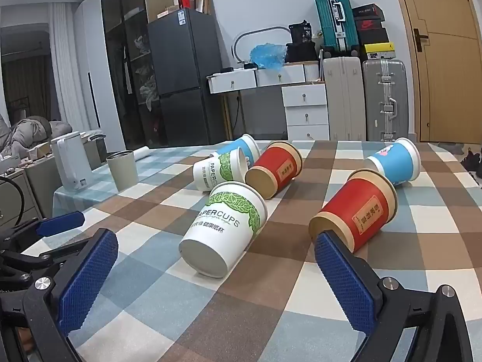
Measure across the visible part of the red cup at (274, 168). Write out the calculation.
Physical size ≈ 6.0 cm
Edges: (260, 156), (289, 181)
Size in pixels = √((289 − 260)² + (181 − 156)²) = 38 px
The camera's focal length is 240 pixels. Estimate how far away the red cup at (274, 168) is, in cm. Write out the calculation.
Depth = focal length × physical size ÷ size in pixels = 240 × 6.0 ÷ 38 = 37.9 cm
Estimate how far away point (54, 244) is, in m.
0.305
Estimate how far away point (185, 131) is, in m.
2.417
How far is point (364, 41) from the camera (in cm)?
144.7
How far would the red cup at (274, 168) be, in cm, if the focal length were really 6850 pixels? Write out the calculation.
Depth = focal length × physical size ÷ size in pixels = 6850 × 6.0 ÷ 38 = 1081.6 cm
